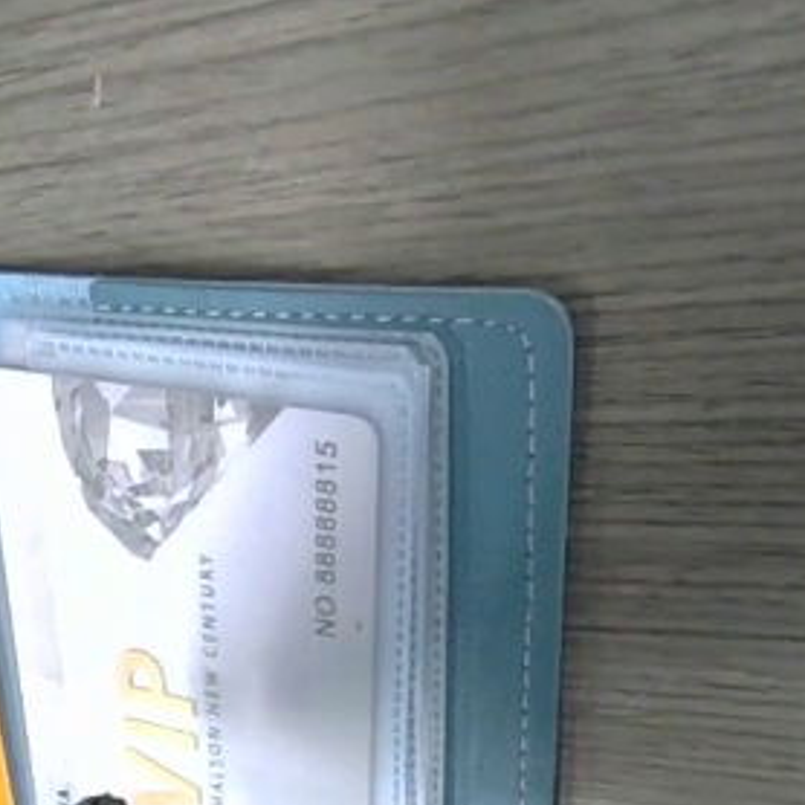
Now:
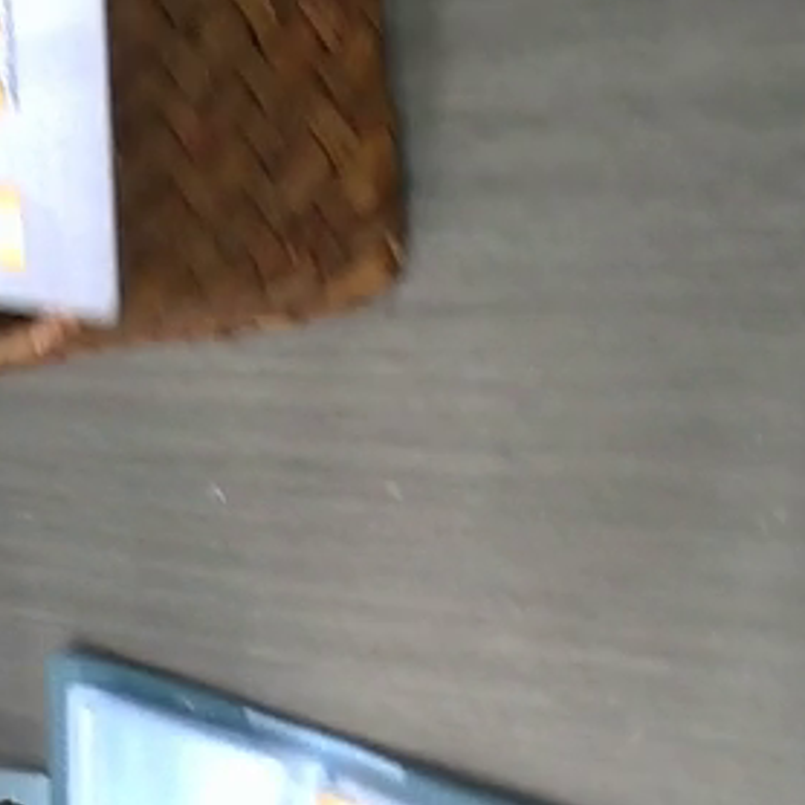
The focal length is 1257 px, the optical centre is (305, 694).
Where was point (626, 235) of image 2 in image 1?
out of view
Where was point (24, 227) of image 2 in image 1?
out of view
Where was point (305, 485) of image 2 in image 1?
out of view
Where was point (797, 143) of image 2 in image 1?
out of view
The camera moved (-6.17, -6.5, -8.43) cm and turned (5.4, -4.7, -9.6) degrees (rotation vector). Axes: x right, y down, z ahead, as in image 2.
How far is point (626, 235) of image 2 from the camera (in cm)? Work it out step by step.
In image 1: out of view, so can't triangulate
Depth by eye ≈ 20.6 cm
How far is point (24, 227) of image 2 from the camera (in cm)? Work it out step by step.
In image 1: out of view, so can't triangulate
Depth by eye ≈ 17.6 cm
